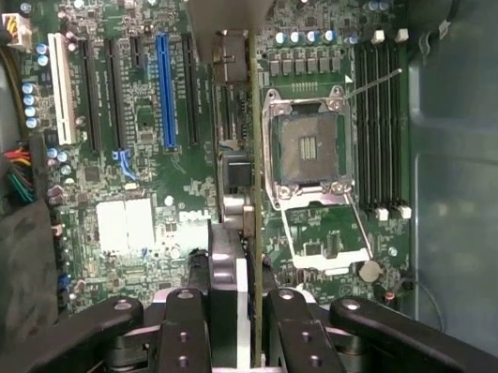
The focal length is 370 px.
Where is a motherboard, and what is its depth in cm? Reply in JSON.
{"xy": [122, 100], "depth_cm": 30.1}
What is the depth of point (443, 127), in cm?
27.9
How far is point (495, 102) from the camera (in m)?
0.23
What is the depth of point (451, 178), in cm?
27.4
